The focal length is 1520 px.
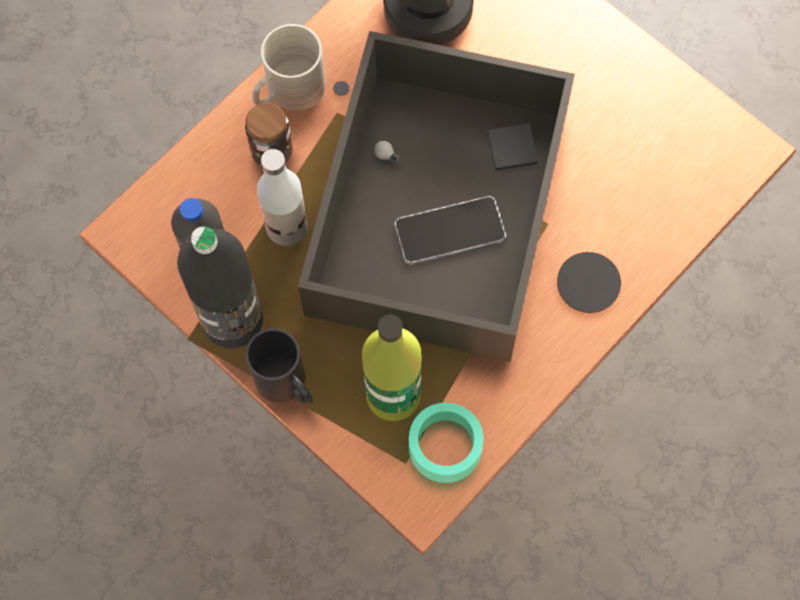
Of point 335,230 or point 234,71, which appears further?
point 234,71

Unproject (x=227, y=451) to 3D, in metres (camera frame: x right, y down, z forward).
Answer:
(-0.313, 0.275, 2.767)

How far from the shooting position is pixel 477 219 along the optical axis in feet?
7.21

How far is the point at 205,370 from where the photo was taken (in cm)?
281.8

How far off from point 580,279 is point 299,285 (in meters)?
0.41

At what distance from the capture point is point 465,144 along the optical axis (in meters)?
2.25

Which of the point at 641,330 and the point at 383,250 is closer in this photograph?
the point at 383,250

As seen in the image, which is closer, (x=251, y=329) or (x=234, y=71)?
(x=251, y=329)

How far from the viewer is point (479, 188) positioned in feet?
7.29

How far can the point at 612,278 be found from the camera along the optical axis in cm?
217.4

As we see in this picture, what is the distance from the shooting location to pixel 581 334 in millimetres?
2151

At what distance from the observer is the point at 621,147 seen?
2246 millimetres

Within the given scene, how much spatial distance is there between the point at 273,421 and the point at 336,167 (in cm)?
80.2

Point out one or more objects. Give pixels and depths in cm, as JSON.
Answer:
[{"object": "mug", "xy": [277, 361], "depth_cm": 213.6}, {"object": "tile", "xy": [512, 146], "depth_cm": 223.4}]

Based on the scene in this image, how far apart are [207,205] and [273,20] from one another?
1.06 m

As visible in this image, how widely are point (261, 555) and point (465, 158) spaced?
34.56 inches

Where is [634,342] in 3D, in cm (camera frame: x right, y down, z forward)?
(43.5, 7.9, 282.9)

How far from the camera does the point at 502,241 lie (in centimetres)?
219.0
